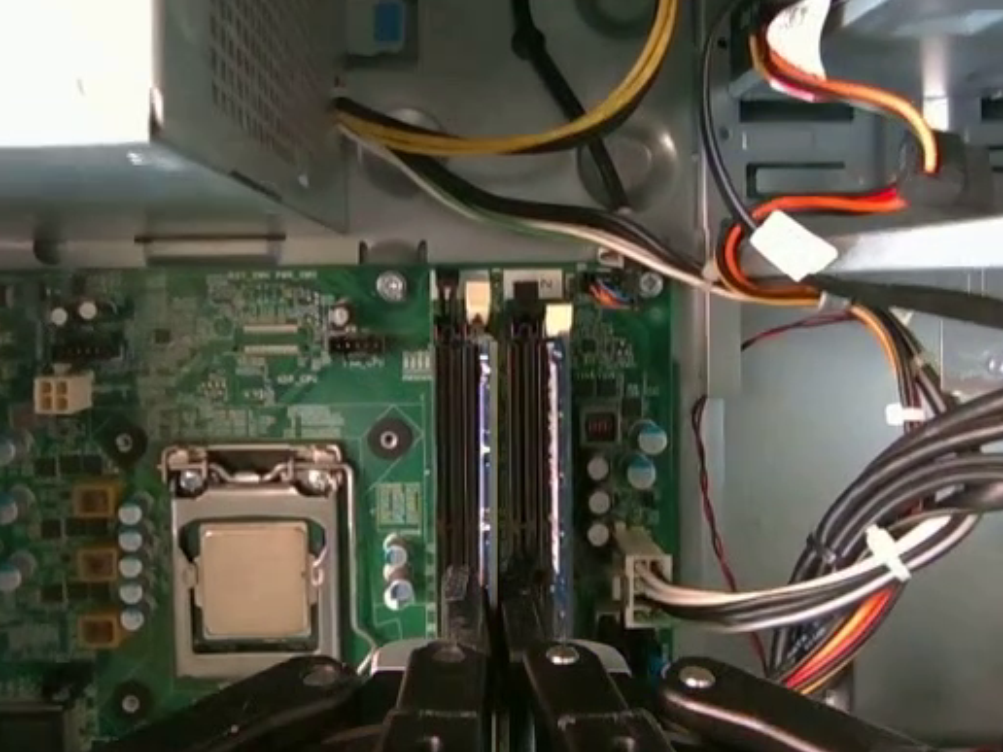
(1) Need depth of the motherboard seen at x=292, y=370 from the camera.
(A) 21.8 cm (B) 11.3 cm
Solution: A
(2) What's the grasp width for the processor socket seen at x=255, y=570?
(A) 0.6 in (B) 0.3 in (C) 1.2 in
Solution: C
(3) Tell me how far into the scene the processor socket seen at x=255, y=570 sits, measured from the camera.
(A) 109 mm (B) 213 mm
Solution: B
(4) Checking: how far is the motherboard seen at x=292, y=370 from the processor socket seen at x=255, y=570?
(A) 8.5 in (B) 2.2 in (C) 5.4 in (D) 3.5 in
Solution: B
